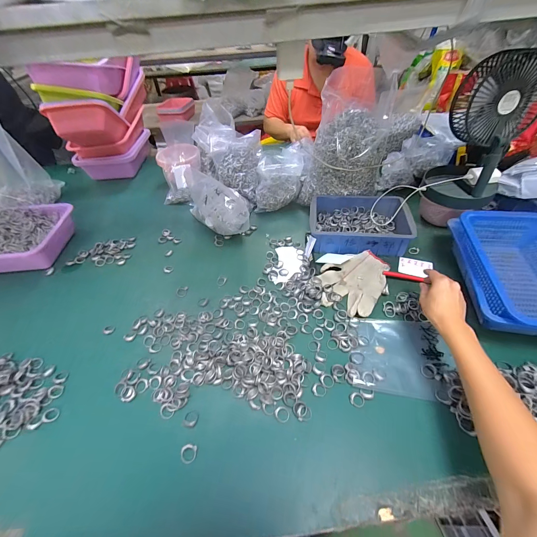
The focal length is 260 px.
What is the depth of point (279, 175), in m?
0.78
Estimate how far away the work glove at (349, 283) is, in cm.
59.0
